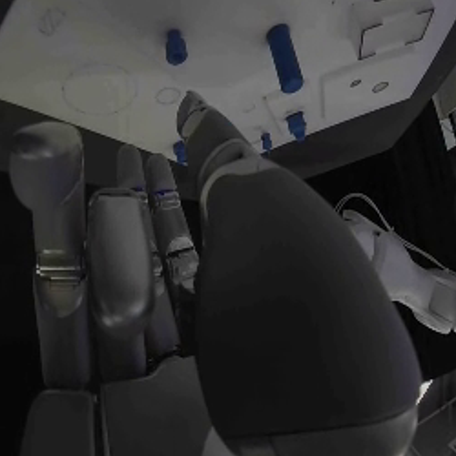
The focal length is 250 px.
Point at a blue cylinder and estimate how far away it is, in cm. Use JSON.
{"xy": [281, 46], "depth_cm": 14.5}
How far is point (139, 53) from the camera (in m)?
0.155
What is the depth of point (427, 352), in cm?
109.8
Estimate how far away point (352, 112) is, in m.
0.334
